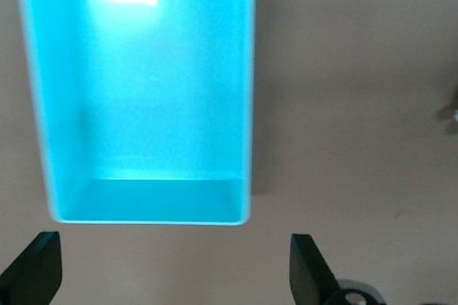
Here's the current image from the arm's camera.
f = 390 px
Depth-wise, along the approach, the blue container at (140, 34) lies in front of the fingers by 14 inches.
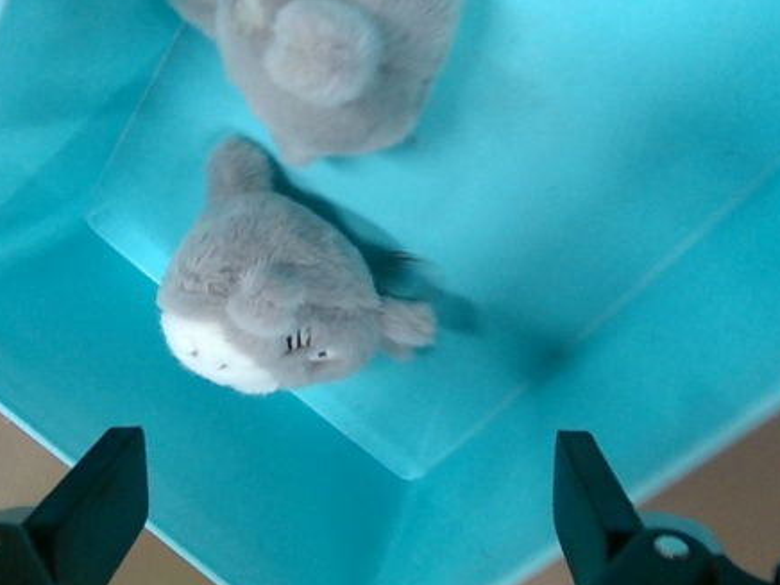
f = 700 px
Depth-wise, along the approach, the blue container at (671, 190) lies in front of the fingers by 4 inches.
